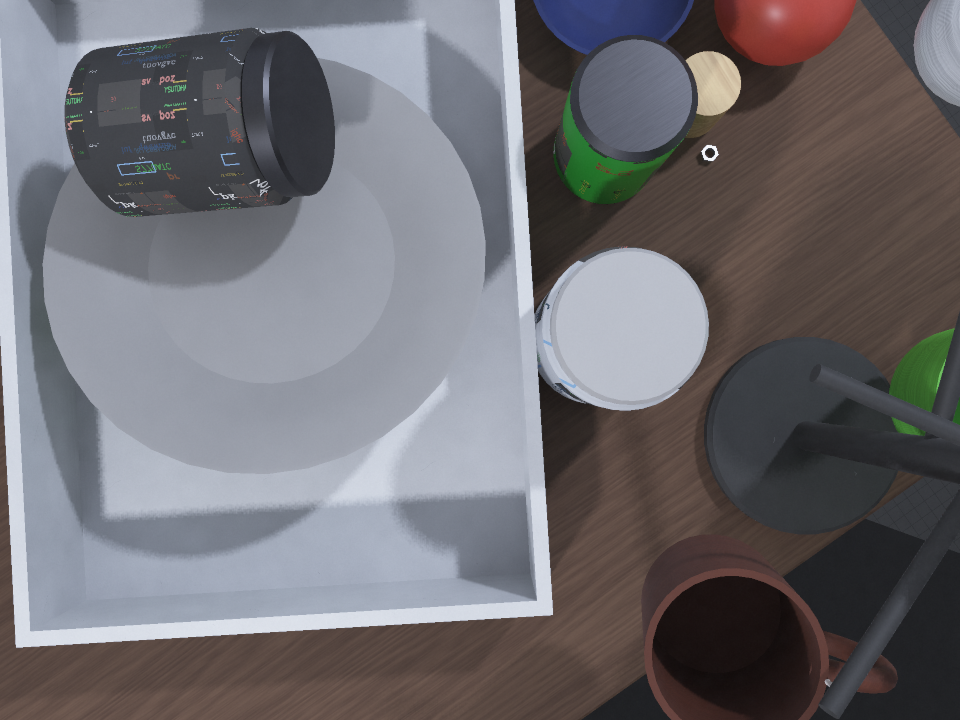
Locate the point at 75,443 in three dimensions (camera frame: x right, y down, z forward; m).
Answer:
(-0.257, 0.053, 0.579)

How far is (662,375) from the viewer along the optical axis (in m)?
0.44

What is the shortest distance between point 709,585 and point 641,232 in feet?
0.78

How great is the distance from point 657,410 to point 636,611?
129mm

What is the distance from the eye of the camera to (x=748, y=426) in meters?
0.57

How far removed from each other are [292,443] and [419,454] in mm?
107

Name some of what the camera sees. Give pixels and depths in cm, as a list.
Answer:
- mug (737, 637): 44.9 cm
- can (623, 117): 46.6 cm

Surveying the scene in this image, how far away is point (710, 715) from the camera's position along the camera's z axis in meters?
0.38

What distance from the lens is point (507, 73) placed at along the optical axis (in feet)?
1.69

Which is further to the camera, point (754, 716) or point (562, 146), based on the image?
point (562, 146)

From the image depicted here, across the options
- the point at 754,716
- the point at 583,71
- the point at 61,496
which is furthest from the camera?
the point at 61,496

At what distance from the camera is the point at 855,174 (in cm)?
58.8

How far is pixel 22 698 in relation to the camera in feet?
1.91

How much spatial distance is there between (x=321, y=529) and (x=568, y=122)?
0.29 metres

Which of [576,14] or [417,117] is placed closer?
[417,117]

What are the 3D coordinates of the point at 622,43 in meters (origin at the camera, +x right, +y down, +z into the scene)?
(0.073, -0.162, 0.467)

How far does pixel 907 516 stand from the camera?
5.009 feet

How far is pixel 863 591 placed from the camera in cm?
117.8
